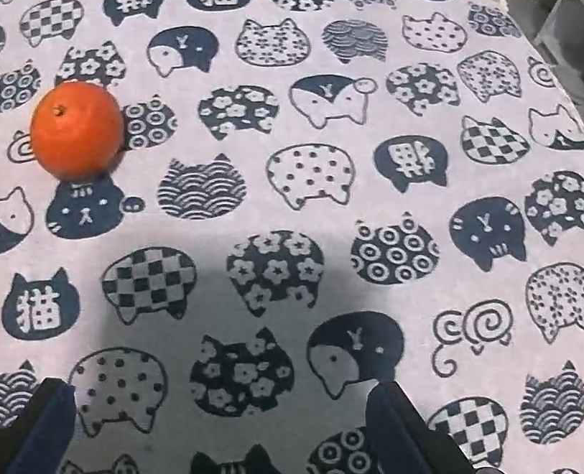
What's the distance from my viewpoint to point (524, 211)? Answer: Somewhere near 7.9 in.
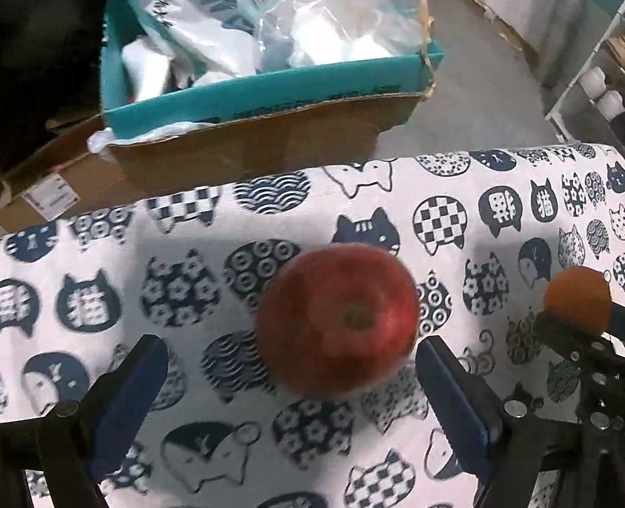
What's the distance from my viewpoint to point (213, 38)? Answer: Somewhere near 10.7 in.
